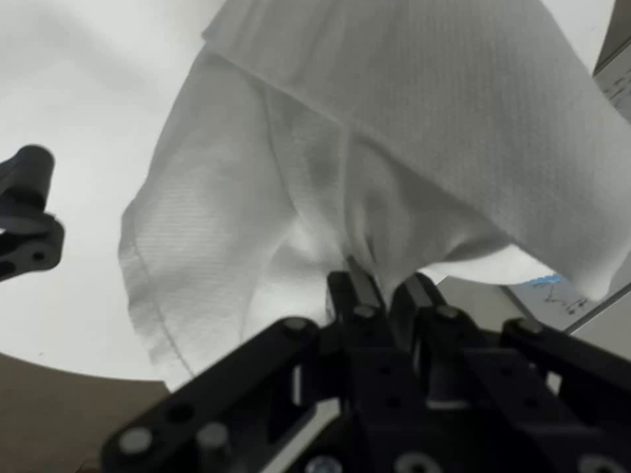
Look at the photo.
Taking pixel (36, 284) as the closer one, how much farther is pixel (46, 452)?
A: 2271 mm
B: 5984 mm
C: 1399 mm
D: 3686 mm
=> C
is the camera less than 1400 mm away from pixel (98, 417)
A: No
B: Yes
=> A
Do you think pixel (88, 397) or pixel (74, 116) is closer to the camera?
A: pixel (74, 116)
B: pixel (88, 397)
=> A
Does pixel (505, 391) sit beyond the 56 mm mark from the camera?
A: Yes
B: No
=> A
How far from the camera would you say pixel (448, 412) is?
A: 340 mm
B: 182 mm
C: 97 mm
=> C
